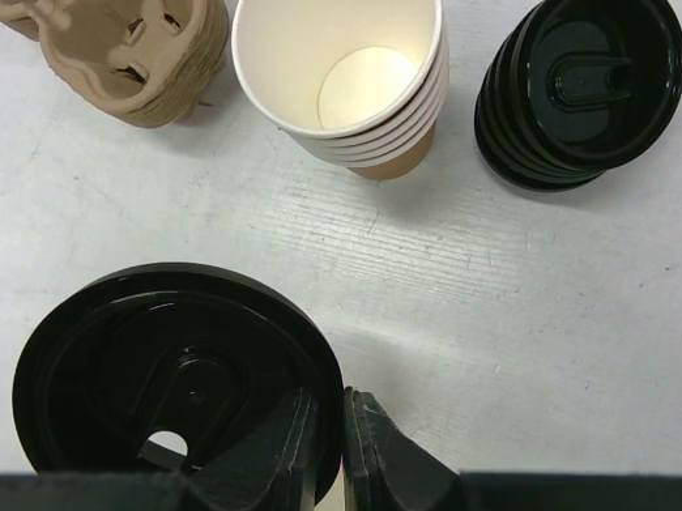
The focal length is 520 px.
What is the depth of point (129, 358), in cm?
15.1
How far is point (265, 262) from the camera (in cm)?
36.9
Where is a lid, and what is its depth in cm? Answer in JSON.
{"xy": [184, 353], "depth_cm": 15.4}
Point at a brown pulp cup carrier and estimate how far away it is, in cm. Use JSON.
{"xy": [139, 58], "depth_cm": 35.7}
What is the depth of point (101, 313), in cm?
13.1
